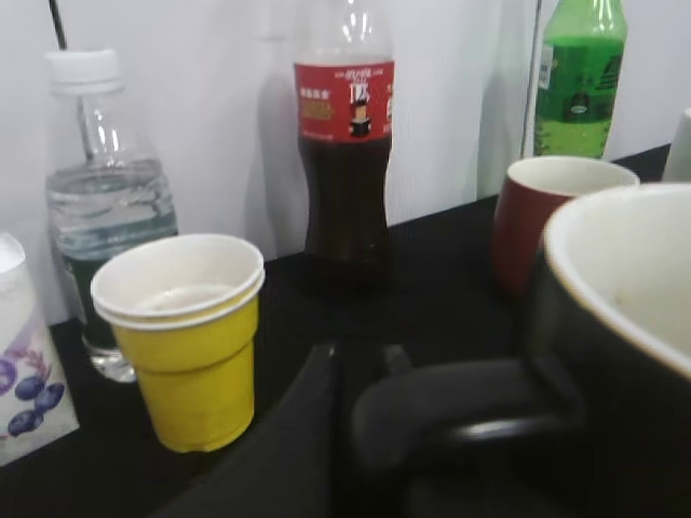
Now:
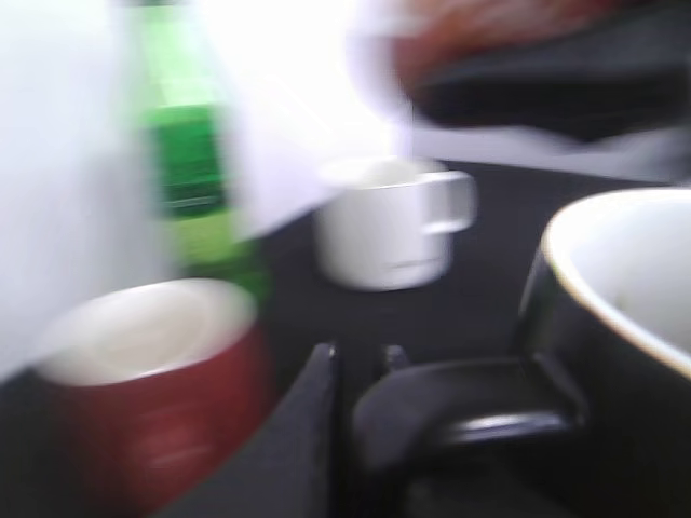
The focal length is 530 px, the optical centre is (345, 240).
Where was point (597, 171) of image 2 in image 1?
out of view
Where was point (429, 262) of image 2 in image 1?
out of view
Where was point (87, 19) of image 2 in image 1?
out of view
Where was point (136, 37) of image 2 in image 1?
out of view
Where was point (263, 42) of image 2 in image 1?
out of view
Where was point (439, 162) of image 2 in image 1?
out of view
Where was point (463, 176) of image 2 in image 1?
out of view
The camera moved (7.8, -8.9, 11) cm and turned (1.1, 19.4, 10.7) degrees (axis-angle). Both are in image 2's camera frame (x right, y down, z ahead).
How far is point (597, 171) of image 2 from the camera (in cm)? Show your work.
Match in image 1: out of view, so can't triangulate
Depth ≈ 68.2 cm
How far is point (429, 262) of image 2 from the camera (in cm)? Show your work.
Match in image 1: out of view, so can't triangulate
Depth ≈ 42.1 cm
